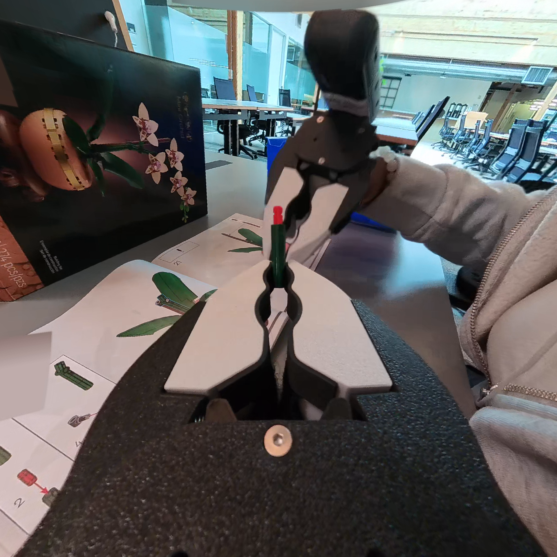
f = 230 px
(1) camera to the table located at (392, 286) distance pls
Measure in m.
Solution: I'd say 0.295 meters.
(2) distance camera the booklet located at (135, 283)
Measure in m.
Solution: 0.223 meters or so.
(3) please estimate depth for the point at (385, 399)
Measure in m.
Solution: It's 0.061 meters away.
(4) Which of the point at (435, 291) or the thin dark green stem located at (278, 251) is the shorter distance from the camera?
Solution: The thin dark green stem located at (278, 251) is closer to the camera.
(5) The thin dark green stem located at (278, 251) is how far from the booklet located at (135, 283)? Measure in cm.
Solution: My estimate is 17.1 centimeters.
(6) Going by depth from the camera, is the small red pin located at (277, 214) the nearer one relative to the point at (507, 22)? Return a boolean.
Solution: True
